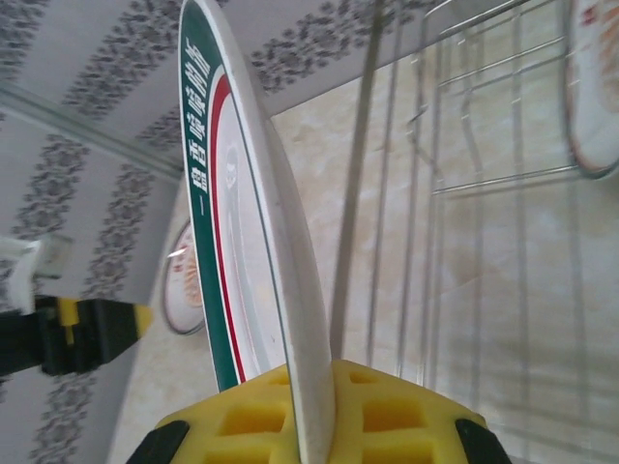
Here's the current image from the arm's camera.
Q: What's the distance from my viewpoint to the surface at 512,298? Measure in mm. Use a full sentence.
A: In camera coordinates, the surface at 512,298 has a depth of 279 mm.
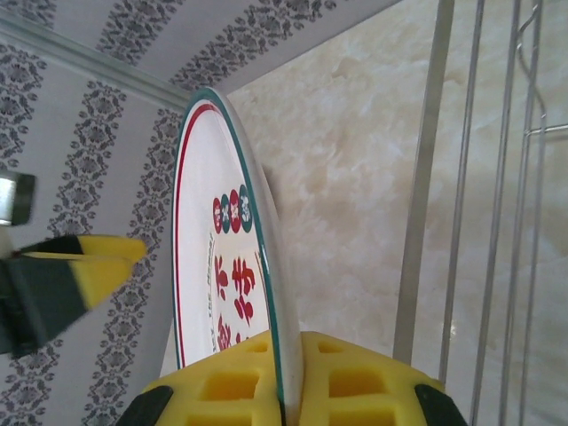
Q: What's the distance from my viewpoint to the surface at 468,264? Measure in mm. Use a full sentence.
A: In camera coordinates, the surface at 468,264 has a depth of 261 mm.
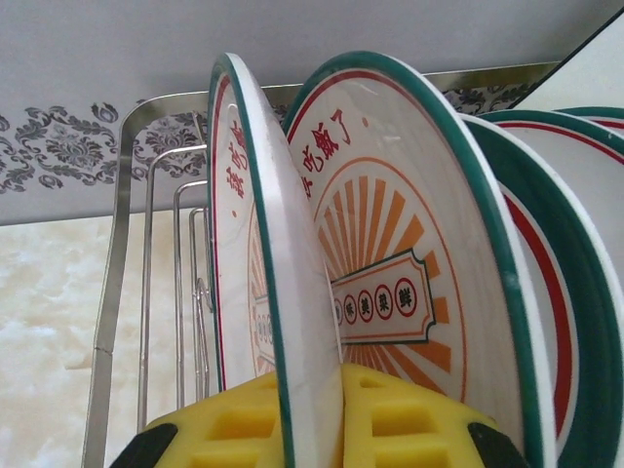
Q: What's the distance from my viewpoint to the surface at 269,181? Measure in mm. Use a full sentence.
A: In camera coordinates, the surface at 269,181 has a depth of 66 mm.
